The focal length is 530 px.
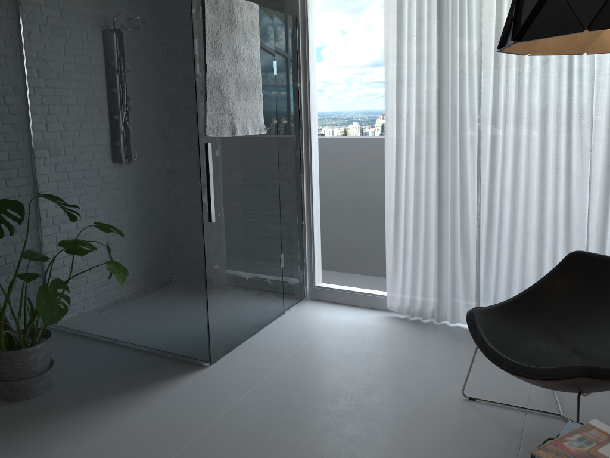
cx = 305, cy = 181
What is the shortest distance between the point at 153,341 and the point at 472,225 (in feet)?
6.91

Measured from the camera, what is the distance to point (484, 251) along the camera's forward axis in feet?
11.0

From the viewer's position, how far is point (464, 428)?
92.7 inches

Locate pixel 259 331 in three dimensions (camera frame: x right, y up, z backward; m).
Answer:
(-0.30, -0.98, -3.46)

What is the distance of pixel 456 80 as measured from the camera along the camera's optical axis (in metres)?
3.29

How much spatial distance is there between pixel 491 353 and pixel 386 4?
7.29 feet

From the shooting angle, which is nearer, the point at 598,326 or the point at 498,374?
the point at 598,326

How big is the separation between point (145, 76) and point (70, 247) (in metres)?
1.06

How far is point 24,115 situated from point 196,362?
1950 mm

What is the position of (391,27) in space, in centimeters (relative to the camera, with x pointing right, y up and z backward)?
(56, 100, -341)

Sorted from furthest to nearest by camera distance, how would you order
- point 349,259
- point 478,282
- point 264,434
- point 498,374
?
point 349,259
point 478,282
point 498,374
point 264,434

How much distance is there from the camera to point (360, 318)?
363 centimetres

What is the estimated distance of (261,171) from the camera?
11.2 feet

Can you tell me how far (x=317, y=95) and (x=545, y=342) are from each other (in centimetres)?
222

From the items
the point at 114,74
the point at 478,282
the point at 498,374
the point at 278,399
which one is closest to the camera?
the point at 278,399

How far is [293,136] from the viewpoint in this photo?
12.4 feet

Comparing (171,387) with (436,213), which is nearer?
(171,387)

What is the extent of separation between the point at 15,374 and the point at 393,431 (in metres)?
1.89

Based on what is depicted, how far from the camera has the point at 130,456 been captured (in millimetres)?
2228

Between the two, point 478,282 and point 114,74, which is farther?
point 478,282

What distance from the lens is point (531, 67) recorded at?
3.05 m

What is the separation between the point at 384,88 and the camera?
3620 millimetres

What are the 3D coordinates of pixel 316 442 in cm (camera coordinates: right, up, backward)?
(5, -113, -228)
